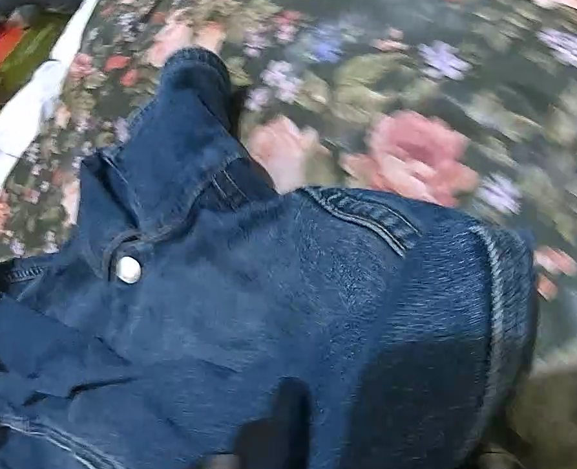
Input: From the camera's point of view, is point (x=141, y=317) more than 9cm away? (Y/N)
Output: Y
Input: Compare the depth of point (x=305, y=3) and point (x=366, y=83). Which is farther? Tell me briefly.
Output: Looks like point (x=305, y=3).
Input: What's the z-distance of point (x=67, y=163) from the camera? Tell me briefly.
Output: Roughly 38.1cm.
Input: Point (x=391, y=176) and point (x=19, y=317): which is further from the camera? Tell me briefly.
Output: Point (x=19, y=317), by depth.
